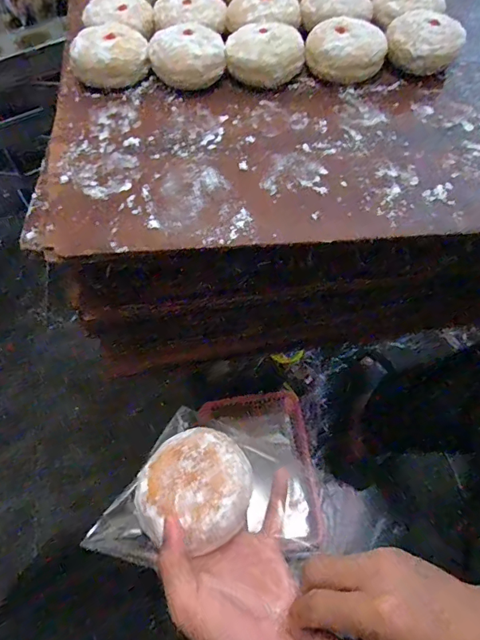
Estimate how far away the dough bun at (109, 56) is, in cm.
49.8
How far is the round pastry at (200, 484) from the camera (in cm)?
32.9
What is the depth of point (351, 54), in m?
0.479
